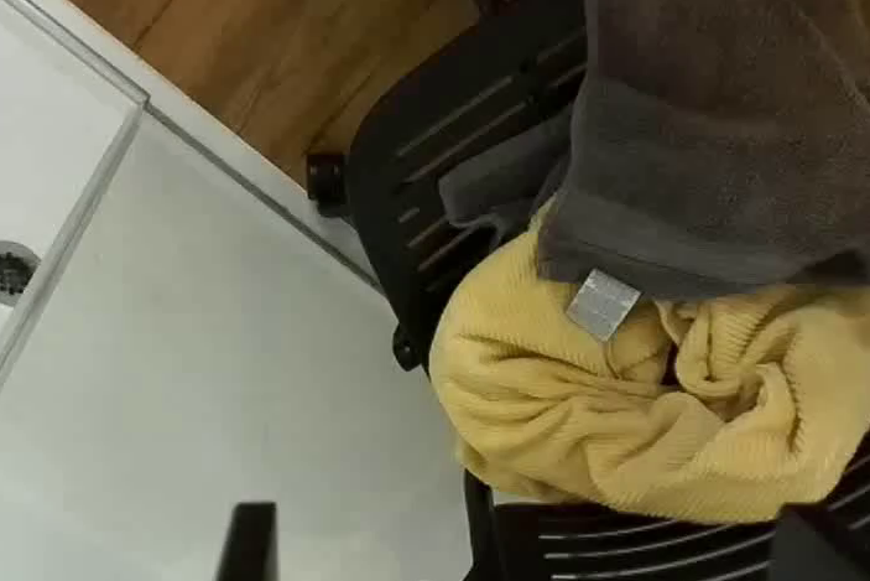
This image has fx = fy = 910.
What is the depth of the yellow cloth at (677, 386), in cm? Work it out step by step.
Actual size ≈ 38.6 cm
Opposite edges: (436, 331), (869, 430)
Size in the image = √((869 − 436)² + (430 − 331)²) = 444 px
Distance from the camera = focal length × actual size ÷ size in the image = 910 × 38.6 ÷ 444 = 79.1 cm
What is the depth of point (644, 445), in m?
0.848
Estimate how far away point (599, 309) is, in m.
0.828
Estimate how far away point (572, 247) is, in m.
0.791
